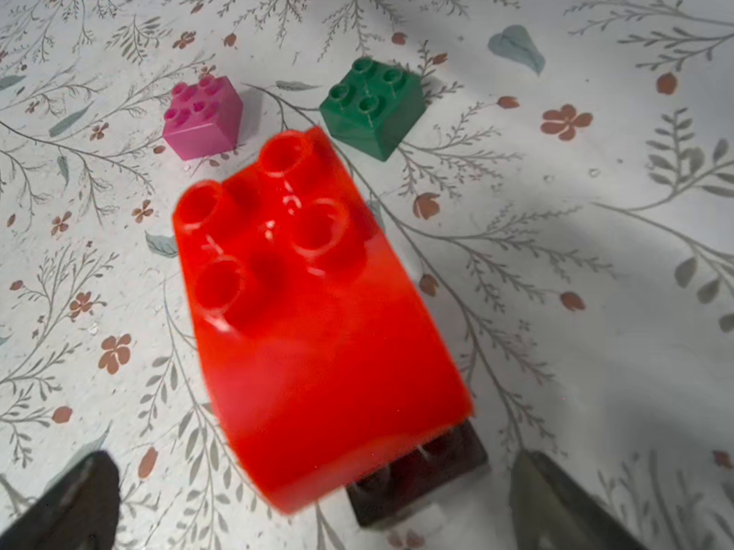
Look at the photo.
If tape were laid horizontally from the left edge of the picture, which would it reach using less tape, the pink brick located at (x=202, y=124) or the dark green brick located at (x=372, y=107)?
The pink brick.

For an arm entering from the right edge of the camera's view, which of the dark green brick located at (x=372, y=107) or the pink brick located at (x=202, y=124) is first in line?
The dark green brick.

